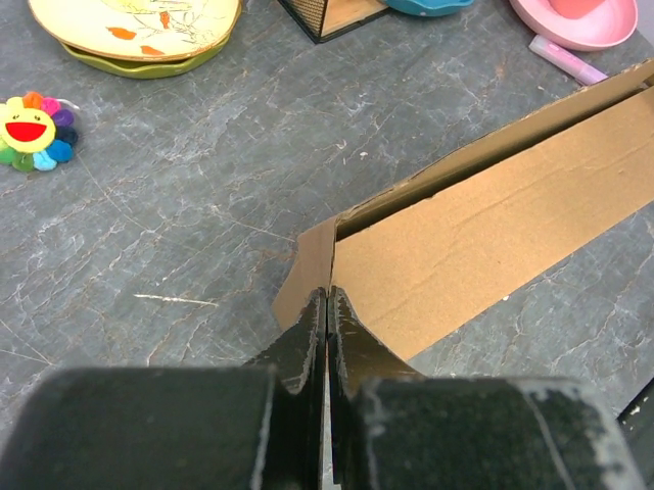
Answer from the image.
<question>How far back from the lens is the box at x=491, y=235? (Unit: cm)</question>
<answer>Roughly 18.9 cm.</answer>
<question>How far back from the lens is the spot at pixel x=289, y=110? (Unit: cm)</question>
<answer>Roughly 41.8 cm.</answer>
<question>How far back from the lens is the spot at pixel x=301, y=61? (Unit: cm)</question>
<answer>Roughly 44.2 cm.</answer>
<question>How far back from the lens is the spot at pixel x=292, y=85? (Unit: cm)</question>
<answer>Roughly 42.9 cm.</answer>
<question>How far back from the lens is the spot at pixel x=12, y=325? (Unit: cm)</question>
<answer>Roughly 30.6 cm.</answer>
